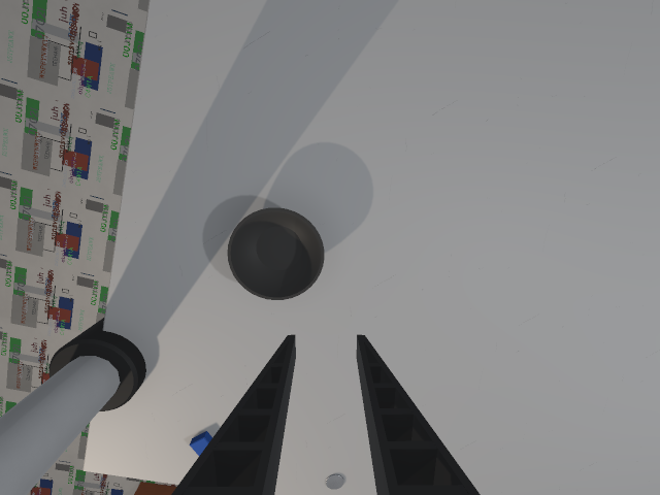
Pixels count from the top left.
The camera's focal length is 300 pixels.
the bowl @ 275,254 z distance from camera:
31.6 centimeters
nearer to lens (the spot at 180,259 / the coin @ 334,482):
The spot at 180,259
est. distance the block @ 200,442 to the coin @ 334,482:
18.5 centimeters
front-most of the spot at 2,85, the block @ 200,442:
The block @ 200,442
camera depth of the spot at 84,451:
131.2 centimeters
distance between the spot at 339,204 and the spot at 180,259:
17.8 centimeters
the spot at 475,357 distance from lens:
37.0 centimeters
